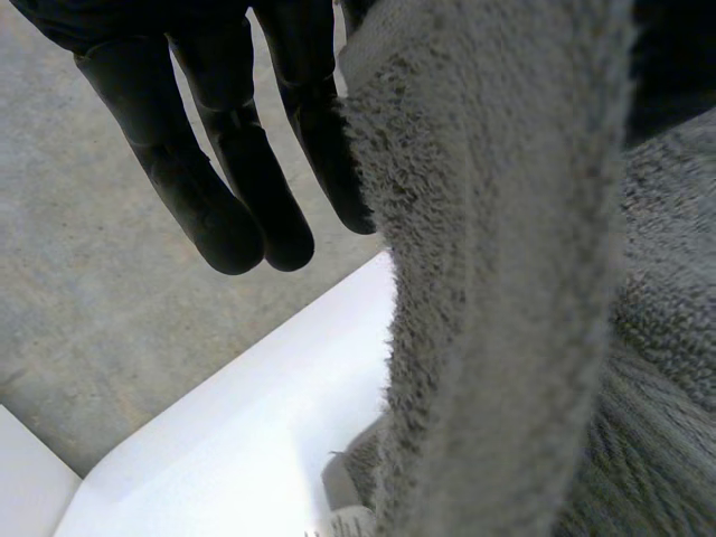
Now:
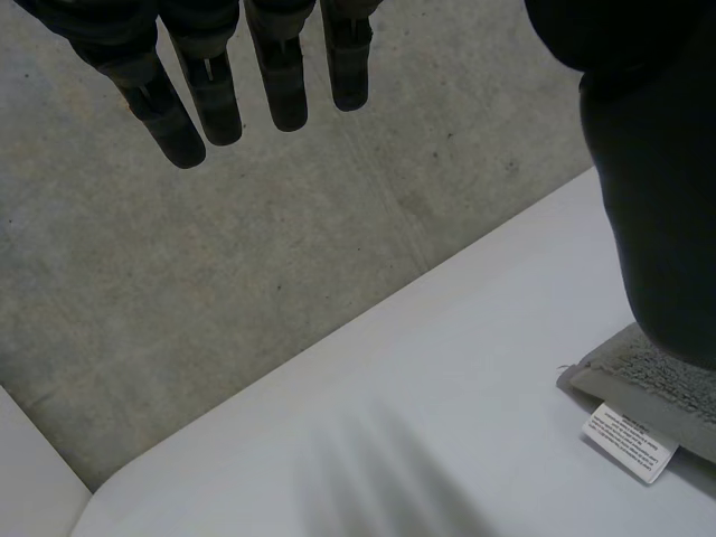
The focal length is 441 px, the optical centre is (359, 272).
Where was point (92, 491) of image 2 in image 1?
[81, 477]
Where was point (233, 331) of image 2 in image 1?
[226, 287]
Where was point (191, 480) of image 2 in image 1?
[191, 454]
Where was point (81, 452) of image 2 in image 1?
[65, 434]
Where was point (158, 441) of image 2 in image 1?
[152, 416]
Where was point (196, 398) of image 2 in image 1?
[191, 366]
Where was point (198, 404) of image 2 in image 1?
[194, 372]
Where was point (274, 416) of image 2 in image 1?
[282, 374]
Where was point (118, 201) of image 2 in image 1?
[76, 141]
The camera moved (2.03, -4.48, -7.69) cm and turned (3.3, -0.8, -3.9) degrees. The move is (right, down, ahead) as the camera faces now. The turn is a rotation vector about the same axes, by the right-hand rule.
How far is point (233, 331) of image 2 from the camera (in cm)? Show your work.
Match in image 1: (226, 287)
Lens distortion: small
Without the rotation = (226, 287) rotated by (-3.3, 0.8, 3.9) degrees = (231, 303)
Shift in y = 303 - 331 = -28 px
Pixels from centre = 303 - 272 = 31 px
Depth = (focal length * move down - pixels from centre * move ahead) / shift = (441 * (-4.48) - 31 * (-7.69)) / (-28) = (-1975.68 - (-238.39)) / (-28) = -1737.29 / (-28) = 62.0 cm
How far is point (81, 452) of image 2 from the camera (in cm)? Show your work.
Match in image 1: (65, 434)
Lens distortion: small
Without the rotation = (65, 434) rotated by (-3.3, 0.8, 3.9) degrees = (56, 441)
Shift in x = 56 - 81 = -25 px
Pixels from centre = 56 - 359 = -303 px
Depth = (focal length * move right - pixels from centre * move ahead) / shift = (441 * 2.03 - (-303) * (-7.69)) / (-25) = (895.23 - 2330.07) / (-25) = -1434.84 / (-25) = 57.4 cm
